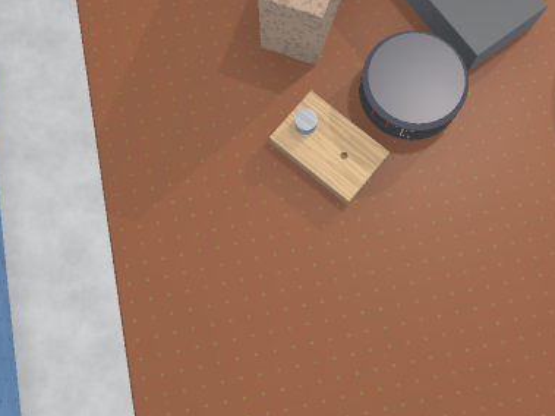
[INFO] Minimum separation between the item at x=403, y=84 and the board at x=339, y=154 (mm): 13
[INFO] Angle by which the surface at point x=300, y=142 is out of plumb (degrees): 89
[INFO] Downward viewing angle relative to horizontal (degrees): 78
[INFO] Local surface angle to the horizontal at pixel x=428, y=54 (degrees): 0
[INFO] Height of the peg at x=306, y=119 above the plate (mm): 12
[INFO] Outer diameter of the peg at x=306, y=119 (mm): 18
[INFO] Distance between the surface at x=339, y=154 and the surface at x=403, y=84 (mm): 75
